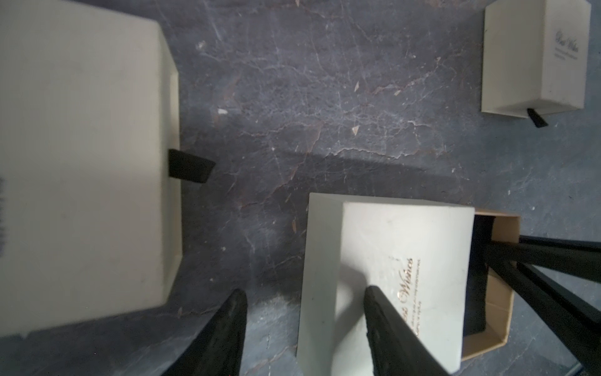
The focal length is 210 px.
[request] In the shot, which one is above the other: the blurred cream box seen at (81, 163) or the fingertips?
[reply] the blurred cream box seen at (81, 163)
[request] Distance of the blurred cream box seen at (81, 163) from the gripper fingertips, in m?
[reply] 0.089 meters
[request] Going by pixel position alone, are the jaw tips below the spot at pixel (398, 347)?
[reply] no
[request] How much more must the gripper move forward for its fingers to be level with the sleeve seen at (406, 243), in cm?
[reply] 1.8 centimeters
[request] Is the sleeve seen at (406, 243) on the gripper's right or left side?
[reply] right
